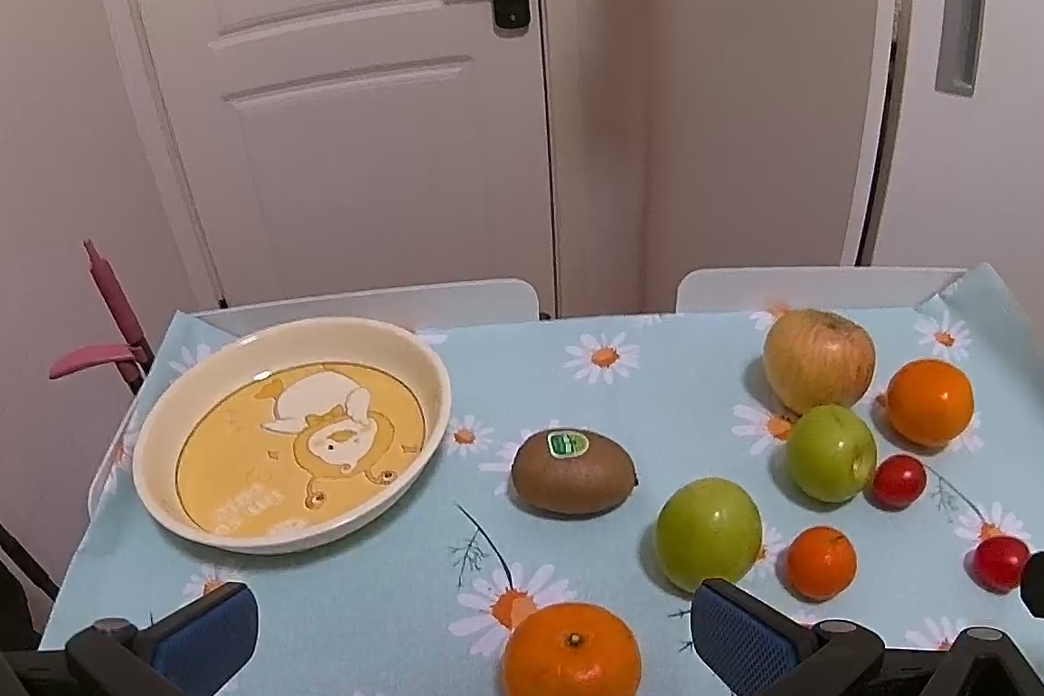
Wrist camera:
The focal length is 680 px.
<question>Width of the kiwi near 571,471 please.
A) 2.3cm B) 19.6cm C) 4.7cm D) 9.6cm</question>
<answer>C</answer>
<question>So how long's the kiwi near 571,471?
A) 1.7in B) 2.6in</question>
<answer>B</answer>
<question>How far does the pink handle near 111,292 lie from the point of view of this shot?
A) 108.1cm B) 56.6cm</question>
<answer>B</answer>
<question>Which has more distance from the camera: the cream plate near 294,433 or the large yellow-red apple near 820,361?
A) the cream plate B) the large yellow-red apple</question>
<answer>A</answer>
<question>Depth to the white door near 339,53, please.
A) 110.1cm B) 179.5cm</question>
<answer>A</answer>
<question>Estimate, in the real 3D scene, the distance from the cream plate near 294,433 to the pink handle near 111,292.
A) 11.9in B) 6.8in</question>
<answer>A</answer>
